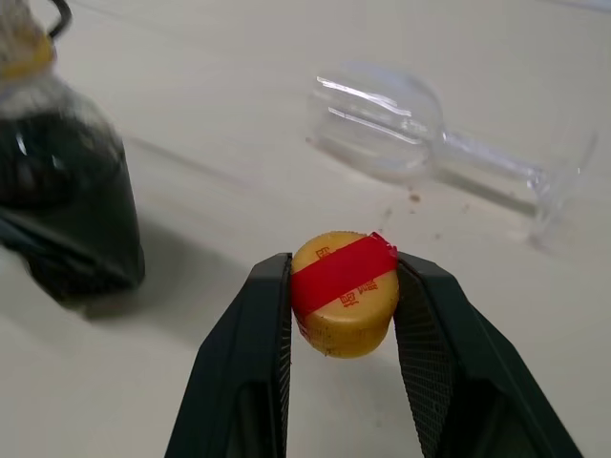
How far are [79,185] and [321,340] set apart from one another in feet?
0.384

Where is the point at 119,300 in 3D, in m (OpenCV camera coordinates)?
(-0.106, 0.042, 0.219)

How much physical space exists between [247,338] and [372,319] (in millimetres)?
30

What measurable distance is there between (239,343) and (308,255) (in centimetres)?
3.4

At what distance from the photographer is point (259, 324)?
6.7 centimetres

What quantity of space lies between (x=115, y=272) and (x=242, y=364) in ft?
0.503

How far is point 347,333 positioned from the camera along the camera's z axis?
8.3 centimetres

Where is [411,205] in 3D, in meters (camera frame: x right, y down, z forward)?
(0.083, -0.017, 0.284)

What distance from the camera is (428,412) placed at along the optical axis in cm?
7.1

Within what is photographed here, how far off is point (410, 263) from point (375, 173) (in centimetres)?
22.6

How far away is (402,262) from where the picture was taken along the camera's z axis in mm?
90

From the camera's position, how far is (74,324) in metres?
0.210

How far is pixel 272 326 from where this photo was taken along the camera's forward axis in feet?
0.219

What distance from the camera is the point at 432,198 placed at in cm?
28.8

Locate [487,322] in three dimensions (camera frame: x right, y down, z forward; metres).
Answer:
(0.034, 0.017, 0.068)

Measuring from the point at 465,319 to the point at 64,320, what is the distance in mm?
221

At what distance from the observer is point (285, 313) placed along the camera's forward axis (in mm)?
73

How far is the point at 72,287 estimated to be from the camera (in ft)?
0.648
